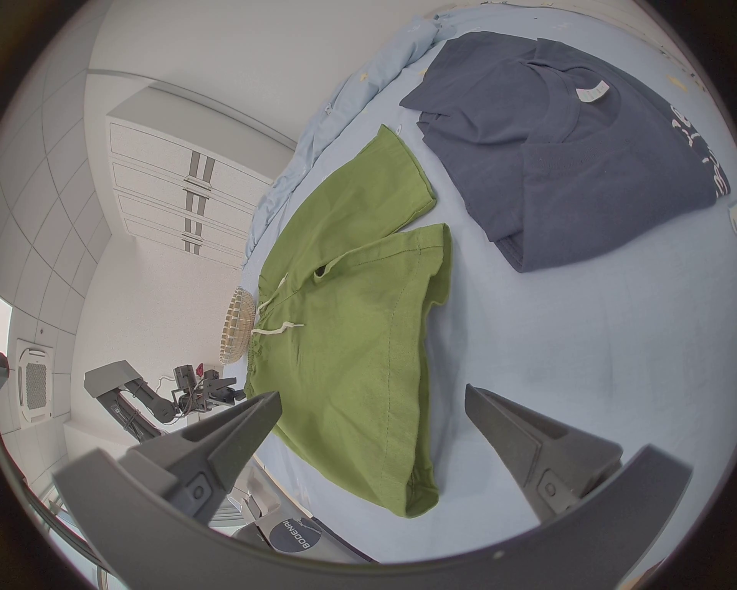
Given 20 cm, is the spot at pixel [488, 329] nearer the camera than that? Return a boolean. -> true
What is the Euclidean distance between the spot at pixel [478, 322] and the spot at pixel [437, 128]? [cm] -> Close to 23.6 cm.
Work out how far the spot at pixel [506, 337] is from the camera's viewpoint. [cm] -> I'd say 11.0 cm.
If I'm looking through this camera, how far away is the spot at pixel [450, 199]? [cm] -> That's 16.8 cm.
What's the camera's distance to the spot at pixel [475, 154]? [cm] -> Approximately 15.1 cm.
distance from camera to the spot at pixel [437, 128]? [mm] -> Estimated at 193 mm.
